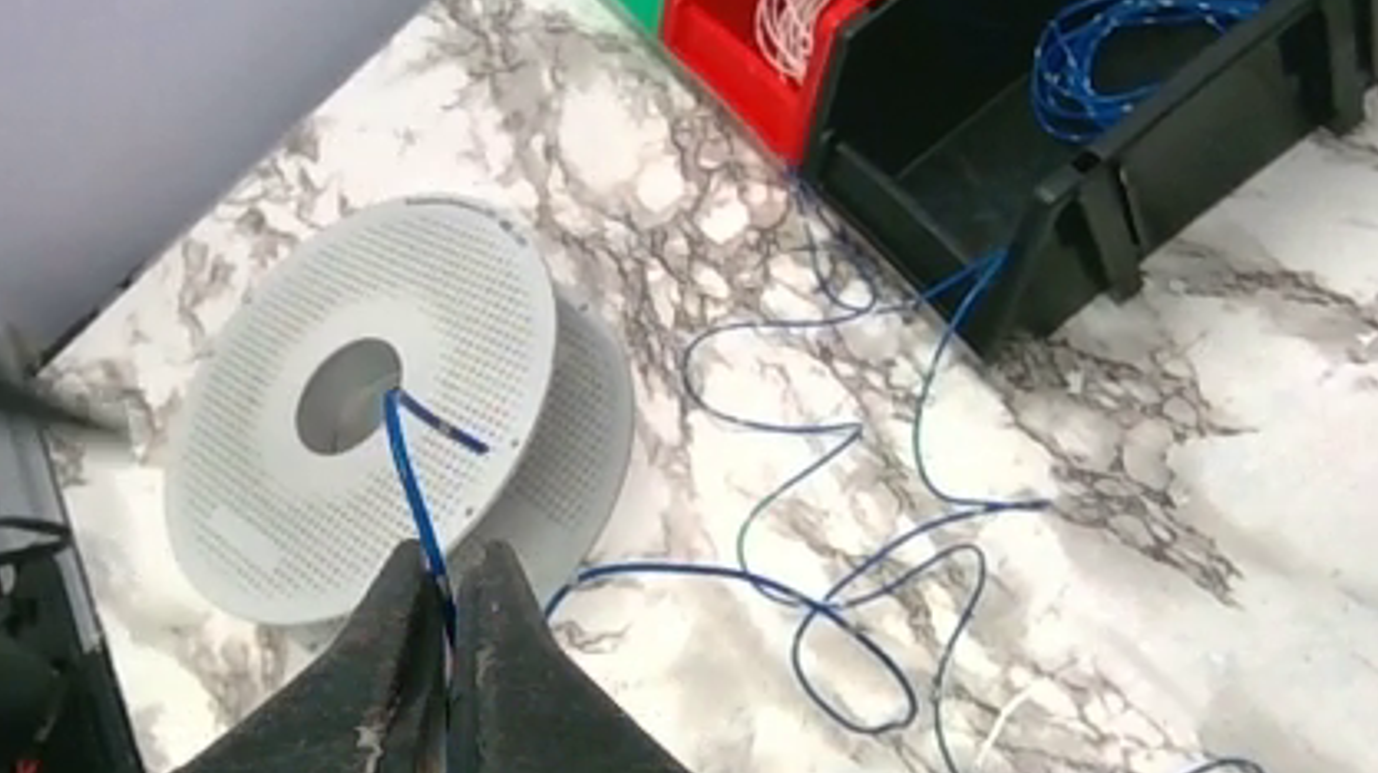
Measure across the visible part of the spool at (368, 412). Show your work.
Physical size ≈ 20.6 cm
Edge pixels: (170, 440), (628, 377)
Size in the image = √((628 - 170)² + (440 - 377)²) = 462 px
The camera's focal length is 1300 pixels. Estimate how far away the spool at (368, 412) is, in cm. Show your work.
Depth = focal length × physical size / size in the image = 1300 × 20.6 / 462 = 58.0 cm
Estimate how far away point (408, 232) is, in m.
0.563
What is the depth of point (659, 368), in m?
0.543
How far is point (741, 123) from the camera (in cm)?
58.7
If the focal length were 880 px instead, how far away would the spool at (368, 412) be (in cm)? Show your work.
Depth = focal length × physical size / size in the image = 880 × 20.6 / 462 = 39.2 cm
